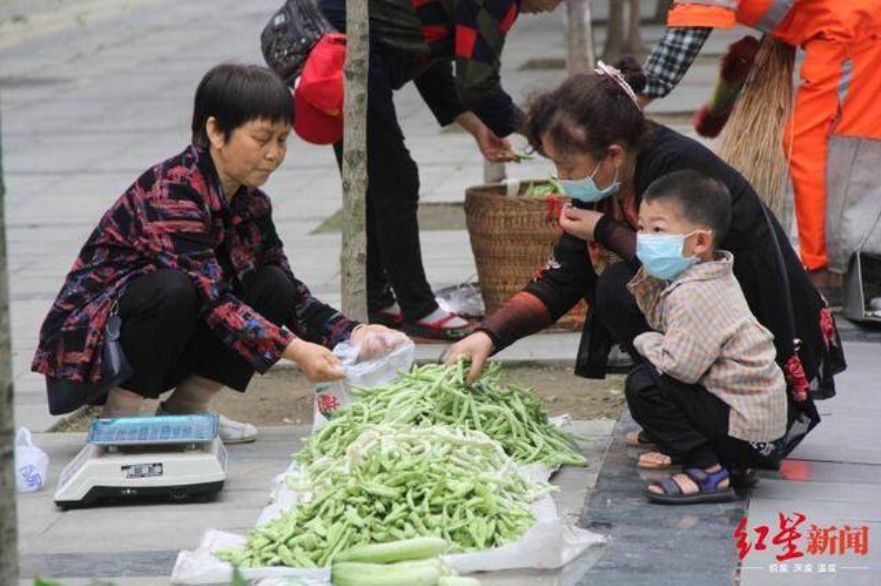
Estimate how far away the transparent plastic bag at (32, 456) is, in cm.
818.1
